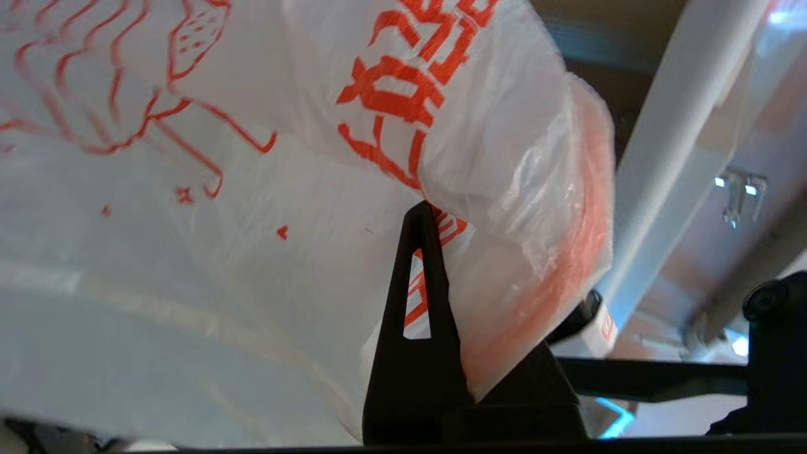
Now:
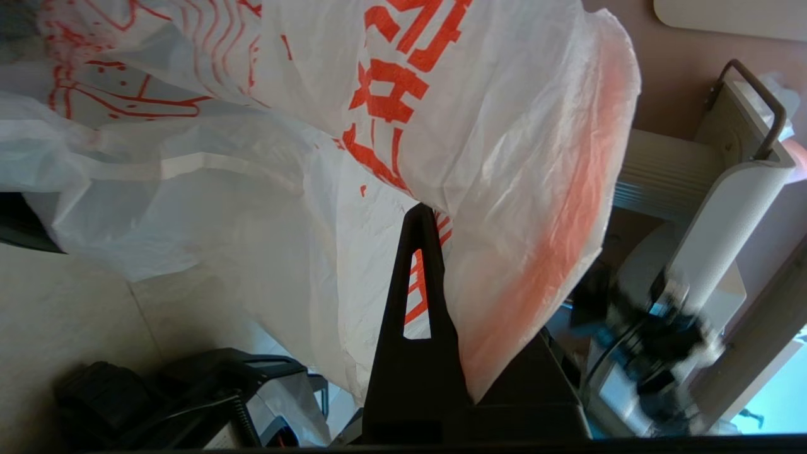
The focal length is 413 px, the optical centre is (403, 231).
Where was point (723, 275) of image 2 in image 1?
[696, 125]
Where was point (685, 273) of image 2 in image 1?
[651, 125]
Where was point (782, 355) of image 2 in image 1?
out of view
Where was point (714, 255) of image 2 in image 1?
[679, 99]
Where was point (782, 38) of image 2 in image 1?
out of view
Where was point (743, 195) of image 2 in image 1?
[708, 18]
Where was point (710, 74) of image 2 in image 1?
out of view
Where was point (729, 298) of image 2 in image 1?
[706, 153]
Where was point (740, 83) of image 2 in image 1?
out of view
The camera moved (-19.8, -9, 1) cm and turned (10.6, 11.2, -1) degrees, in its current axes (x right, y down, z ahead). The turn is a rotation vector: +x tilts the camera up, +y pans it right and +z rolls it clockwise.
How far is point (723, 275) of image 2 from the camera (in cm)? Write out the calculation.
Match in image 1: (696, 125)
Lens distortion: small
With the camera's turn undone = (696, 125) rotated by (-10.6, -11.2, 1) degrees = (583, 214)
Disparity in x = 583 − 723 = -140 px
Pixels from centre = 583 − 403 = 180 px
Depth = (focal length × move right − pixels from centre × move ahead) ÷ disparity = (413 × (-19.8) − 180 × 1) ÷ (-140) = (-8177.4 − 180) ÷ (-140) = -8357.4 ÷ (-140) = 59.7 cm
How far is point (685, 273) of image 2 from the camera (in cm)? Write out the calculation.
Match in image 1: (651, 125)
Lens distortion: small
With the camera's turn undone = (651, 125) rotated by (-10.6, -11.2, 1) degrees = (547, 213)
Disparity in x = 547 − 685 = -138 px
Pixels from centre = 547 − 403 = 144 px
Depth = (focal length × move right − pixels from centre × move ahead) ÷ disparity = (413 × (-19.8) − 144 × 1) ÷ (-138) = (-8177.4 − 144) ÷ (-138) = -8321.4 ÷ (-138) = 60.3 cm
